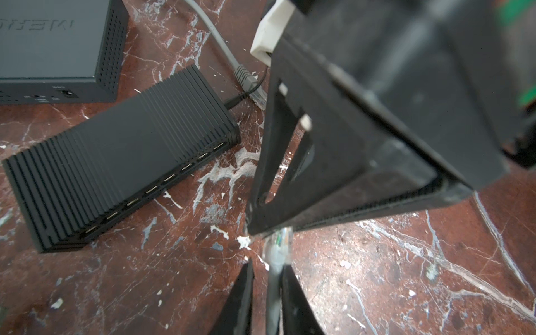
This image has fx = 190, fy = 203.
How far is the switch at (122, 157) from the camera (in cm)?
13.0
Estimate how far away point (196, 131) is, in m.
0.14
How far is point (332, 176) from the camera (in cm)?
4.5
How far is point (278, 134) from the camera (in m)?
0.08
